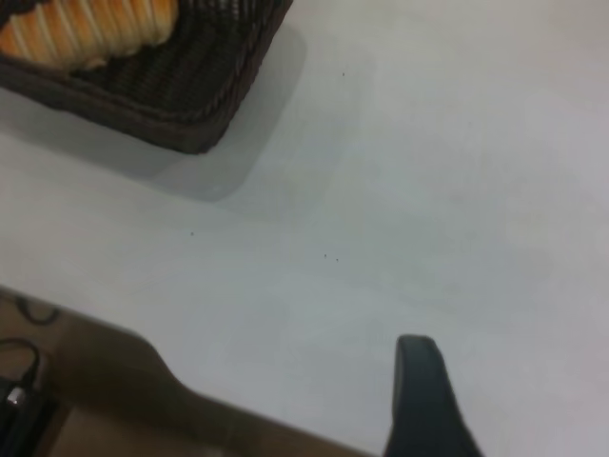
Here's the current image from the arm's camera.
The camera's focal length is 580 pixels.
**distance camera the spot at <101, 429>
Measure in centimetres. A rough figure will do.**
Looks like 112 cm.

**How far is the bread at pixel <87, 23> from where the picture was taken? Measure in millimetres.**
The camera is 474 mm from the bread at pixel <87, 23>.

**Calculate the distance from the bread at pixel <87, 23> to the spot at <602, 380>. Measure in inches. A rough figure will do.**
19 in or so.

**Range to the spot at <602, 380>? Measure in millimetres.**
Approximately 418 mm.

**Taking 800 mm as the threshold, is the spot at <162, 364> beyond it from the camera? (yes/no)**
no

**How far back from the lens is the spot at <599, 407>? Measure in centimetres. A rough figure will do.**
Maybe 41 cm.

